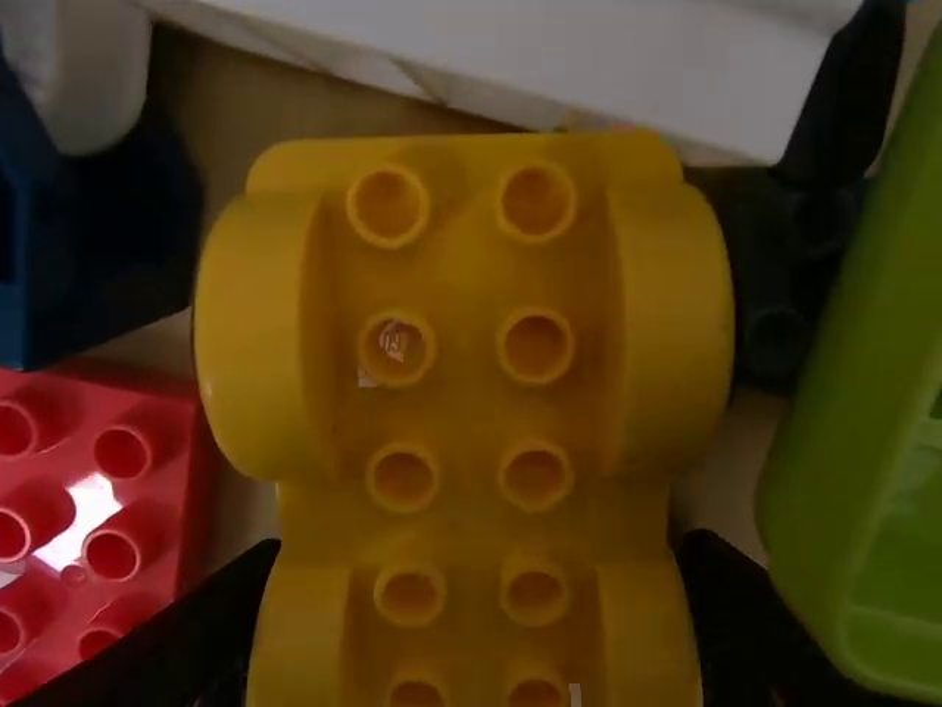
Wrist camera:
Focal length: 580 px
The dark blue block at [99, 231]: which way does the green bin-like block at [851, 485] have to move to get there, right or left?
Left
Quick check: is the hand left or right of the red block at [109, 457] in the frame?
Right
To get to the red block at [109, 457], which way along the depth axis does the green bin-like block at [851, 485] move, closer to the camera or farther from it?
Farther
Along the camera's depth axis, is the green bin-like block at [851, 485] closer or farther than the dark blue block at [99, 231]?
Closer
